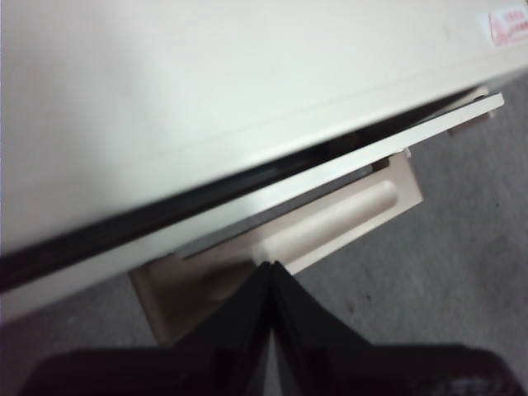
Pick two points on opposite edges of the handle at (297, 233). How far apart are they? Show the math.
Actual size ≈ 10.9 cm
Opposite edges: (144, 310), (414, 175)
Apparent size = √((414 − 144)² + (310 − 175)²) = 302 px
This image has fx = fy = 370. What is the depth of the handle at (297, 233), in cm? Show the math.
Depth = focal length × actual size / apparent size = 370 × 10.9 / 302 = 13.4 cm
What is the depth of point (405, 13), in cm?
13.2
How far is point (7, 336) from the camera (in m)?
0.252
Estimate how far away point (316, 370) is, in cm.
6.3
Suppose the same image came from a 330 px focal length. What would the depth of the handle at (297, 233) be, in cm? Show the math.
Depth = focal length × actual size / apparent size = 330 × 10.9 / 302 = 11.9 cm
